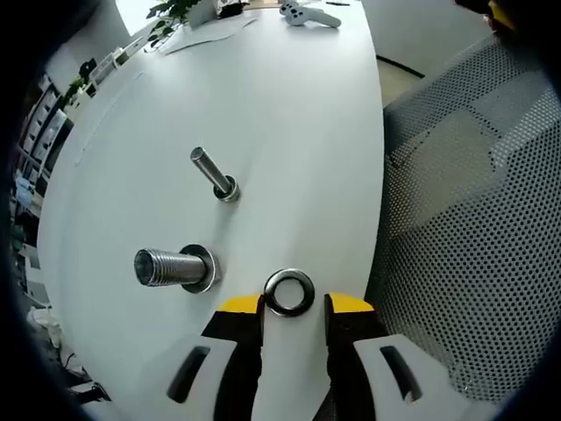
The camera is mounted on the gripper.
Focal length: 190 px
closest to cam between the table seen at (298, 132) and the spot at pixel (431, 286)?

spot at pixel (431, 286)

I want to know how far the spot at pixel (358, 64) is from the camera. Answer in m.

0.205

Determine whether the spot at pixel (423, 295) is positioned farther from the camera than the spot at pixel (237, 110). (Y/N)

N

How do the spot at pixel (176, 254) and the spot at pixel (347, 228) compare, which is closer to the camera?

spot at pixel (176, 254)

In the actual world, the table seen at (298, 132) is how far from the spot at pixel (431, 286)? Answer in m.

0.173

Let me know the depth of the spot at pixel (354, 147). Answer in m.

0.157

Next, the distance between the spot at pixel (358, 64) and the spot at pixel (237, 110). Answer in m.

0.203

